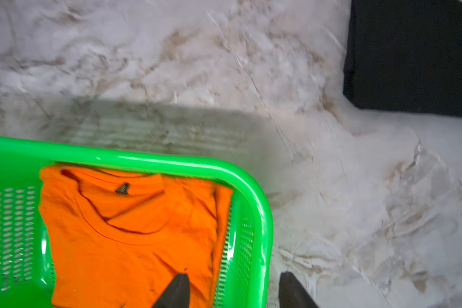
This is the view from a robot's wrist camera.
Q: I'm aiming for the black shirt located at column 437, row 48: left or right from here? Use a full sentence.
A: Compared with the jaws, the black shirt located at column 437, row 48 is off to the right.
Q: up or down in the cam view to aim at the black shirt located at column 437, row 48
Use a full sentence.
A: In image space, the end effector points at the black shirt located at column 437, row 48 after moving up.
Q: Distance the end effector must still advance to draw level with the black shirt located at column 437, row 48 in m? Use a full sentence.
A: The fingertips would draw level with the black shirt located at column 437, row 48 after a forward move of 0.226 metres.
